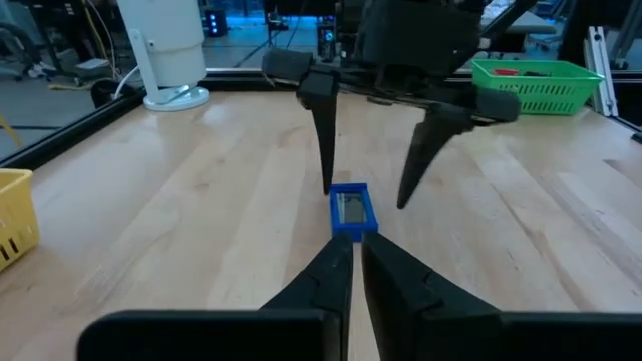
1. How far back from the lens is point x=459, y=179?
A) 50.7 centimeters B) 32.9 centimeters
B)
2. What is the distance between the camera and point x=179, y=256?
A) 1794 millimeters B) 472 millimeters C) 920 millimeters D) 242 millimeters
D)
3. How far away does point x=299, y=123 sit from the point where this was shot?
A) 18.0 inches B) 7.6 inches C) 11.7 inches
A)
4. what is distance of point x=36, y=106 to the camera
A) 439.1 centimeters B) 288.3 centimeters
B)
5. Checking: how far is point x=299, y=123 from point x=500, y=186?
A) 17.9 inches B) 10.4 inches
B)
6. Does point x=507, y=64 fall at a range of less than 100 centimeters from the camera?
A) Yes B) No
A)
